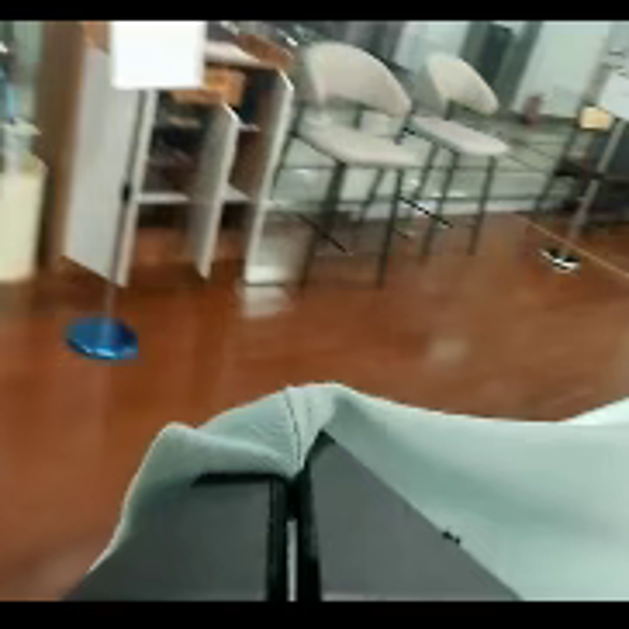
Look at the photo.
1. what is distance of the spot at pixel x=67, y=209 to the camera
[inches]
Roughly 108.6 inches from the viewpoint.
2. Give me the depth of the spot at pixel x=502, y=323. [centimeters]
About 374.6 centimeters.
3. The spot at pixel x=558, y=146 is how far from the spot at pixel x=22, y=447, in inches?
Around 165.1 inches.
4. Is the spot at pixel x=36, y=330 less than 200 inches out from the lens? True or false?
true
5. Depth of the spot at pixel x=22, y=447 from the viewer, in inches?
83.1 inches or so.
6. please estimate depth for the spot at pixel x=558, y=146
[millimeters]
The camera is 5321 millimeters from the spot at pixel x=558, y=146.
